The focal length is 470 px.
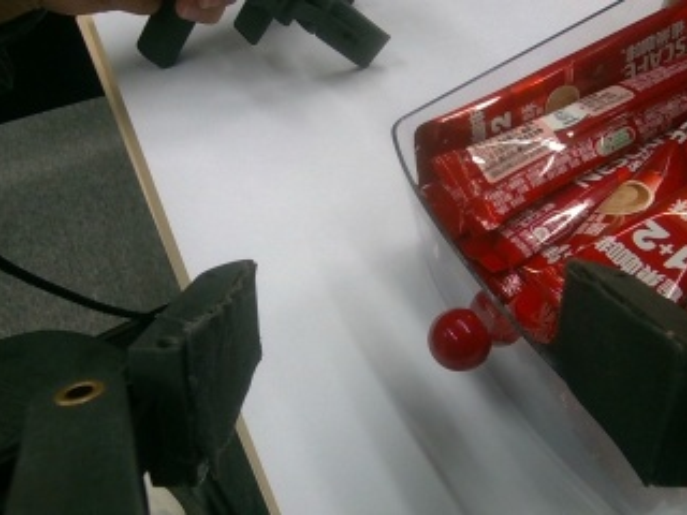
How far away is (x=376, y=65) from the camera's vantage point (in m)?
0.280

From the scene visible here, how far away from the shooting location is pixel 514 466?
0.443ft

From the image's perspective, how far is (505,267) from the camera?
0.133 metres

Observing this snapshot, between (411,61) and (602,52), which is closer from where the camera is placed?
(602,52)

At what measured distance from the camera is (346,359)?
16.2 centimetres

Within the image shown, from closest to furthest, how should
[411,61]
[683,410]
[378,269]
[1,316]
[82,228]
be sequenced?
[683,410] < [378,269] < [411,61] < [1,316] < [82,228]

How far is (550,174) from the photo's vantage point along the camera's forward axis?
135 millimetres

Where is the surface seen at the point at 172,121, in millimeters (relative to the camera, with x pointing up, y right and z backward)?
(76, -94, -262)

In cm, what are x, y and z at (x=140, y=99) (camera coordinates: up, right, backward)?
(9.3, -11.9, -28.0)

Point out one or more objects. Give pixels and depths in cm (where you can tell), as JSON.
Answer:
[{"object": "clear drawer", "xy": [426, 228]}, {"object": "small red knob", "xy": [462, 335], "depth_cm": 12.2}]

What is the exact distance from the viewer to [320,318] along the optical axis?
0.173m

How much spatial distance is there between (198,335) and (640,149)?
13.7 centimetres

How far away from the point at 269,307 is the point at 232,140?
109 mm

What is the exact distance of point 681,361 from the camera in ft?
0.204

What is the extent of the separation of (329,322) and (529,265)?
0.074m

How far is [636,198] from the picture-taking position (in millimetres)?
121

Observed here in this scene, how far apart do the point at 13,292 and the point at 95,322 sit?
0.780 feet

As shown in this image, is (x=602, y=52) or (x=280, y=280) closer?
(x=602, y=52)
